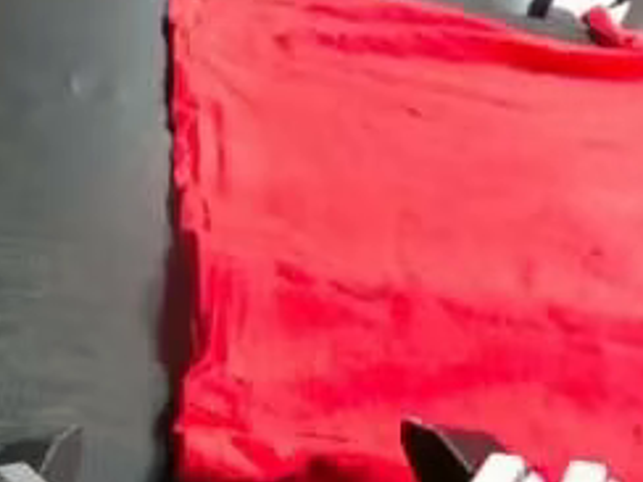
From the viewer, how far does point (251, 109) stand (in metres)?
0.408

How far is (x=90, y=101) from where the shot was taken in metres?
0.384

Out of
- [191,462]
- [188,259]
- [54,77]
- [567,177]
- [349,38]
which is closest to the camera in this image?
[191,462]

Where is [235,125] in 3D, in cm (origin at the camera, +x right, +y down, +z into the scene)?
(-4.0, -5.2, 39.1)

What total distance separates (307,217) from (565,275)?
0.353 ft

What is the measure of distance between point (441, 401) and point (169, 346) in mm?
90

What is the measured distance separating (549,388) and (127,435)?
14.7 centimetres

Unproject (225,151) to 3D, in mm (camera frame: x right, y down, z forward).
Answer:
(-42, -38, 370)

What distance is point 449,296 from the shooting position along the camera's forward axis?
32.2cm

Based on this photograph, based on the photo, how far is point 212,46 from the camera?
45.4 centimetres

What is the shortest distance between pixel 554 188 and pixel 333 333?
0.619ft

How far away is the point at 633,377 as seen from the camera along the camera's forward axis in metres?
0.318

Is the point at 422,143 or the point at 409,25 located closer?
the point at 422,143

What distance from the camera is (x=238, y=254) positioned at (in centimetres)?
30.7

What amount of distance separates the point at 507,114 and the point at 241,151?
18.1cm

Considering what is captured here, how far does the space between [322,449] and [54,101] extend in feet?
0.683

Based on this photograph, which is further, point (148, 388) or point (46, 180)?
point (46, 180)

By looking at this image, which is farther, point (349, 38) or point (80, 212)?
point (349, 38)

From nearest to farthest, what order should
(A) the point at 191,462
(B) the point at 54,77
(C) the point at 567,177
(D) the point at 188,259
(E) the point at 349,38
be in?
(A) the point at 191,462
(D) the point at 188,259
(B) the point at 54,77
(C) the point at 567,177
(E) the point at 349,38

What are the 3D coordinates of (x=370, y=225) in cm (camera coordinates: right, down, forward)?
(1.8, -0.6, 35.6)

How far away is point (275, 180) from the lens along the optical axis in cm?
36.3

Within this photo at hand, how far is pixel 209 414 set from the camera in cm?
24.2

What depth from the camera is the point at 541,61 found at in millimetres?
560
